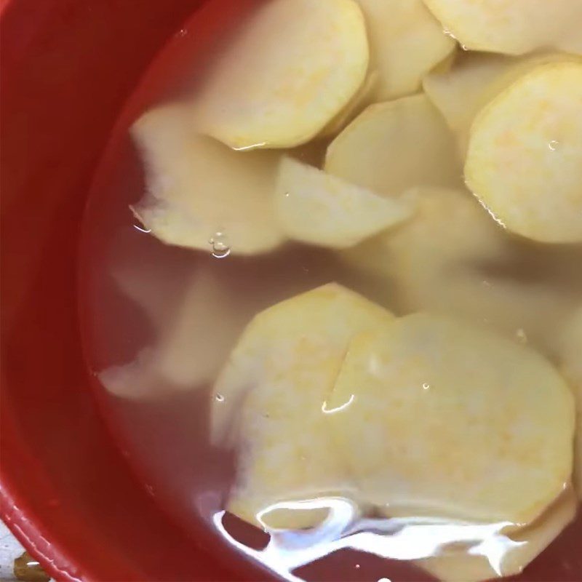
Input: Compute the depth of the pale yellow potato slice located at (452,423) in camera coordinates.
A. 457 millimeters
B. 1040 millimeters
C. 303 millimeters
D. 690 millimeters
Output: C
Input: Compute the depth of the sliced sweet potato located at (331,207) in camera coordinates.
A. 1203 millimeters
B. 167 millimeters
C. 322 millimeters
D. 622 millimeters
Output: C
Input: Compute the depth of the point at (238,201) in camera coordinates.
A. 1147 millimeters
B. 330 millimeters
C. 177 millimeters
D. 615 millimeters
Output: B
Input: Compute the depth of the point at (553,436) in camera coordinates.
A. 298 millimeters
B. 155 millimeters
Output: A
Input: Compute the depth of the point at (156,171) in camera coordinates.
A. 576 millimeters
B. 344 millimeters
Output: B
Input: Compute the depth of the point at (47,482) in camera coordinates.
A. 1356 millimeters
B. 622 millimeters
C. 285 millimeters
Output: C
